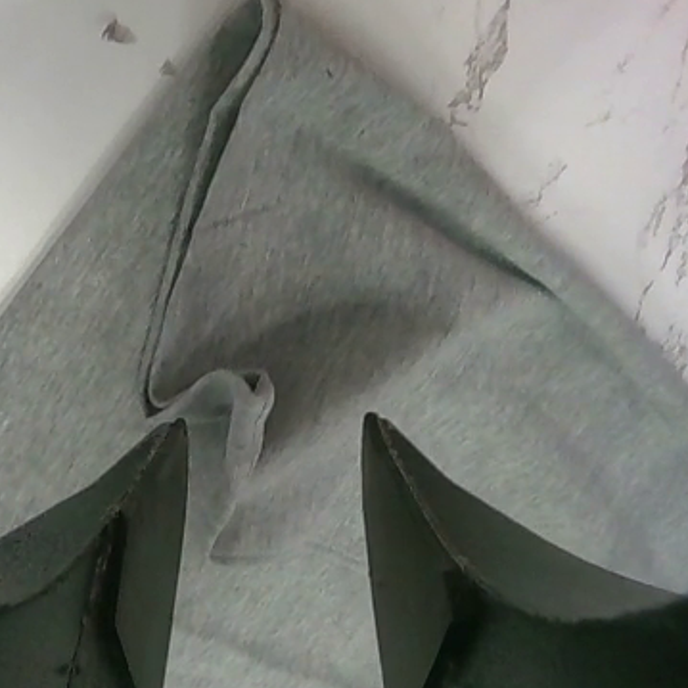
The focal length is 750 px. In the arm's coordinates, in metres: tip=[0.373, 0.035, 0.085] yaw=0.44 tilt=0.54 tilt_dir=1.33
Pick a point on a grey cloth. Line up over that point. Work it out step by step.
Grey cloth: pixel (296, 263)
Spot straight below the gripper: (185, 308)
Offset right in the image ≈ 0.034 m
Offset up in the image ≈ 0.006 m
Image right, in the arm's axes = (cos(yaw), sin(yaw)) = (cos(0.44), sin(0.44)) = (0.905, 0.426)
Image up, in the arm's axes = (-sin(yaw), cos(yaw)) = (-0.426, 0.905)
Move = offset right × image right + offset up × image up = 0.034 × (0.905, 0.426) + 0.006 × (-0.426, 0.905) = (0.028, 0.020) m
New position = tip + move = (0.373, 0.035) + (0.028, 0.020) = (0.401, 0.055) m
Distance to move = √(0.028² + 0.020²) = 0.034 m
Lined up before moving (within 0.02 m)? 0.034 ≥ 0.02, so no
